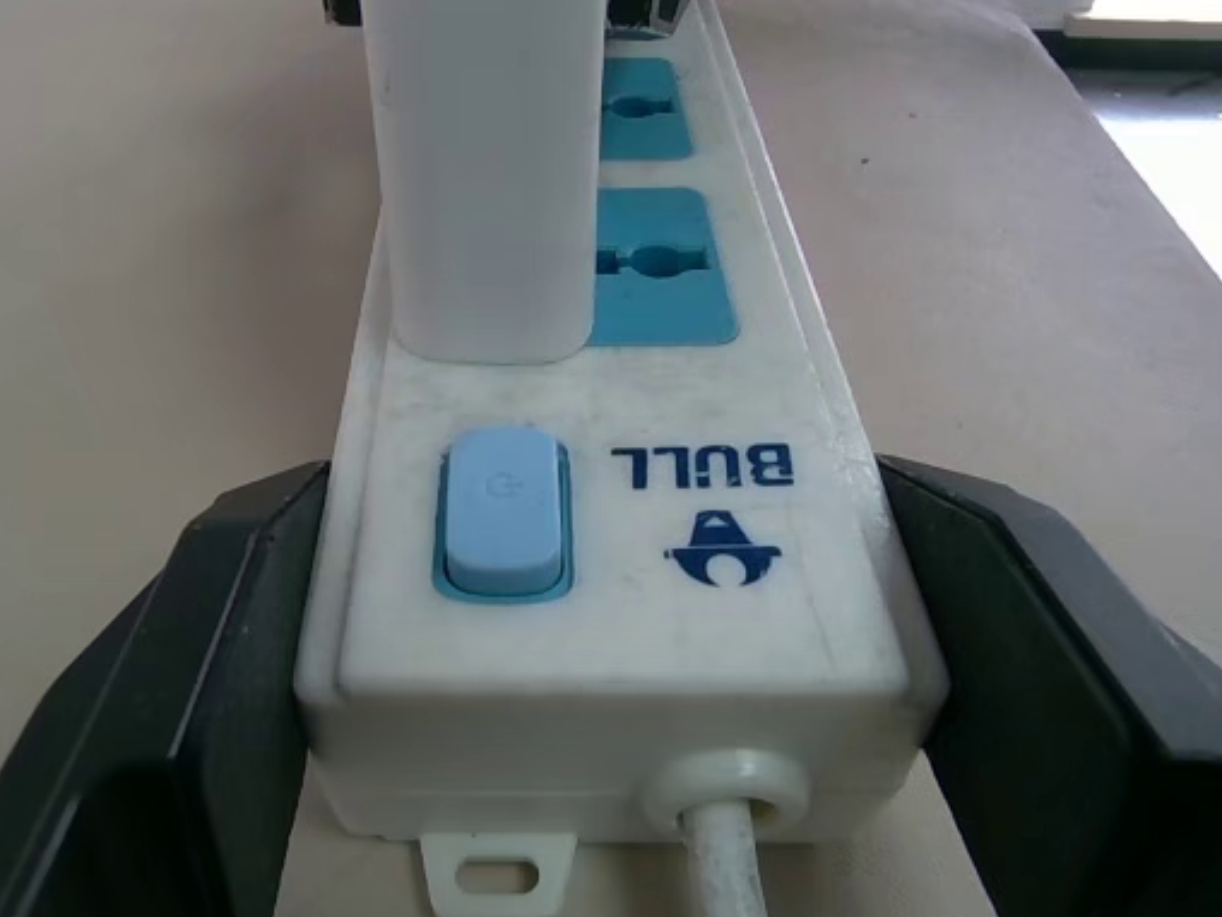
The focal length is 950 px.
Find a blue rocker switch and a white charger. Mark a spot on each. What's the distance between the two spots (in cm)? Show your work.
Blue rocker switch: pixel (501, 516), depth ≈ 9.0 cm
White charger: pixel (487, 102), depth ≈ 8.9 cm
Offset in the image plane ≈ 3.9 cm
Depth offset = 9.0 − 8.9 = 0.1 cm
Total distance = √(offset in the image plane² + depth offset²) = √(3.9² + 0.1²) = 3.9 cm
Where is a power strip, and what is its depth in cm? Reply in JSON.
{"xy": [746, 340], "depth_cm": 11.3}
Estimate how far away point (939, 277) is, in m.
0.18
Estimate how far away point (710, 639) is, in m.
0.08
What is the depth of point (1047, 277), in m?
0.18
